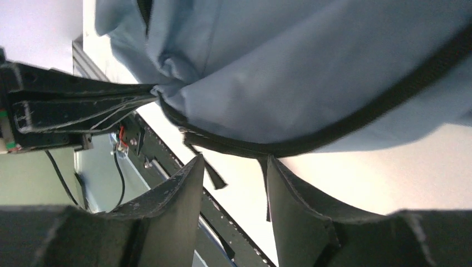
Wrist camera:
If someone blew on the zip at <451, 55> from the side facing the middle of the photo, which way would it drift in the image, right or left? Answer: right
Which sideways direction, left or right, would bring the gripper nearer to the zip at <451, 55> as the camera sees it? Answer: right
